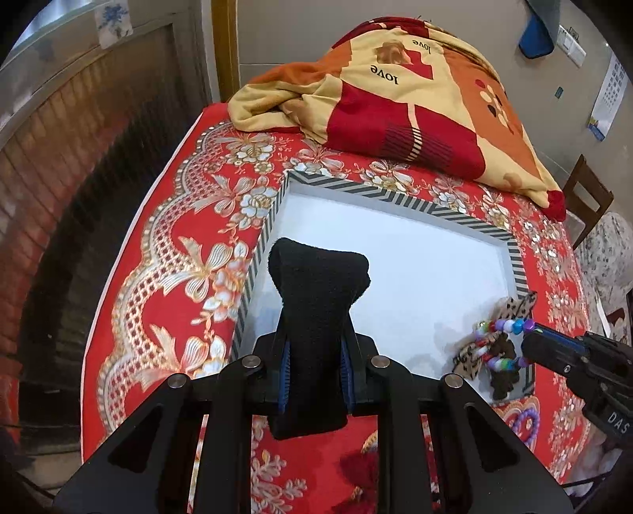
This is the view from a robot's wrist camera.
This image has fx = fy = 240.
**By how much does the camera's distance to the point at x=470, y=208 exceed its distance to the point at x=350, y=422?
A. 28.7 cm B. 114.6 cm C. 57.4 cm D. 14.4 cm**
D.

**Identify whichever of the point at x=241, y=371 and the point at x=110, y=292 lies farther from the camera.
A. the point at x=110, y=292 B. the point at x=241, y=371**
A.

**Please determine whether the point at x=448, y=329 is closer to the camera than the point at x=309, y=264.
A. Yes B. No**
B.

